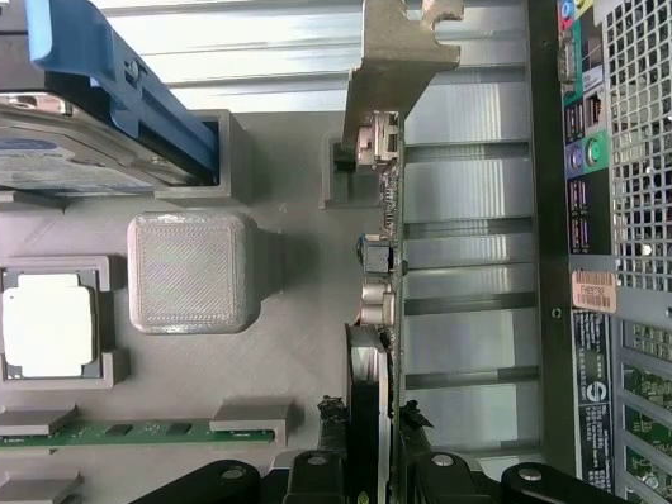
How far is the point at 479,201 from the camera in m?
0.264

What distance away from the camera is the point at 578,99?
23.1 centimetres

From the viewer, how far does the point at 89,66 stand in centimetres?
10.8

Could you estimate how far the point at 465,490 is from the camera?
91mm

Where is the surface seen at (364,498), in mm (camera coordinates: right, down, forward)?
(8, 66, 130)

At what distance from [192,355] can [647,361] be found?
0.752 ft

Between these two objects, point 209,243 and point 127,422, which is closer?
point 209,243

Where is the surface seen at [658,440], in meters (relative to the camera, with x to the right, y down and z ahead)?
(0.164, 0.095, 0.243)

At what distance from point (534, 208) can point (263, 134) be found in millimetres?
143

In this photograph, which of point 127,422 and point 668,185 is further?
point 127,422

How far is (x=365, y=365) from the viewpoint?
0.134 metres

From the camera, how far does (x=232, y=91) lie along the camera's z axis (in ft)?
0.868

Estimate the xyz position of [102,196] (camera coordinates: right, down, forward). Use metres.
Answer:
(-0.118, -0.028, 0.254)

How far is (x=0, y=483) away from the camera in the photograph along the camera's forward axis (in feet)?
0.836

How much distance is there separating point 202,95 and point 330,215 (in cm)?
9.2

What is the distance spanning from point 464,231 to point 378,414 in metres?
0.154

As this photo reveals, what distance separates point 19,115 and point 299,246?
155 millimetres

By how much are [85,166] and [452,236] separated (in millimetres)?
175

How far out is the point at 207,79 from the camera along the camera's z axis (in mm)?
265

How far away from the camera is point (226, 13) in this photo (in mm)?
264

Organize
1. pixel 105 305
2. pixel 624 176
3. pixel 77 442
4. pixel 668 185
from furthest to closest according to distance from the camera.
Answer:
pixel 105 305 > pixel 77 442 > pixel 624 176 > pixel 668 185

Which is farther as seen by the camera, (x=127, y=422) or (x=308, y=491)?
(x=127, y=422)

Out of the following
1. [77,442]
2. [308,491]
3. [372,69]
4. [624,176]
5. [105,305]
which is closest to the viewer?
[308,491]
